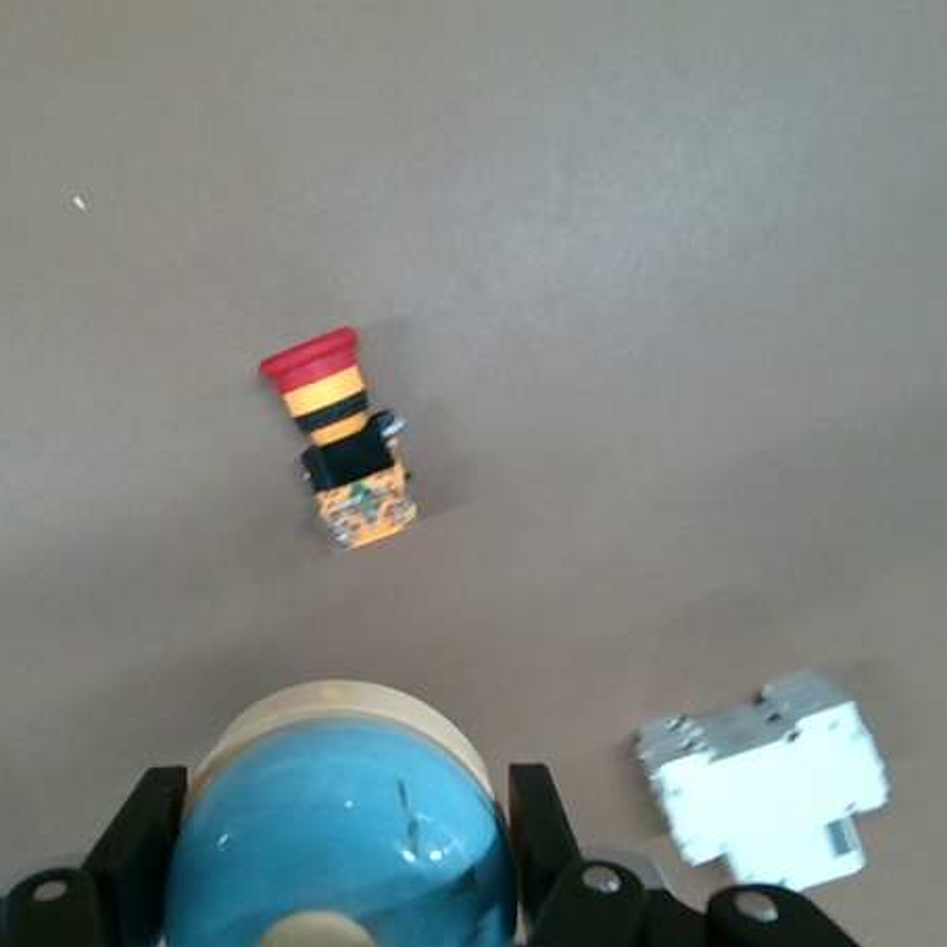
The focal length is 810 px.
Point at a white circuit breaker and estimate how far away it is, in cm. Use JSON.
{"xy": [764, 785], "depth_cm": 29.7}
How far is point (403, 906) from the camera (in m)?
0.12
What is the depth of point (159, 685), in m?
0.34
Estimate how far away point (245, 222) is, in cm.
30.8
